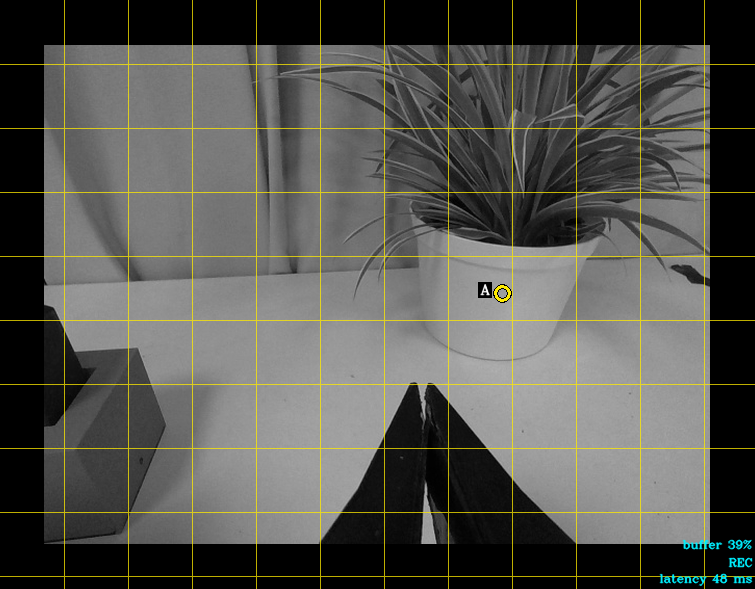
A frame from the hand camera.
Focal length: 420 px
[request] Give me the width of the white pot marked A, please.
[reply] 13.9 centimetres
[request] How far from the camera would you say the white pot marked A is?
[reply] 34.8 centimetres
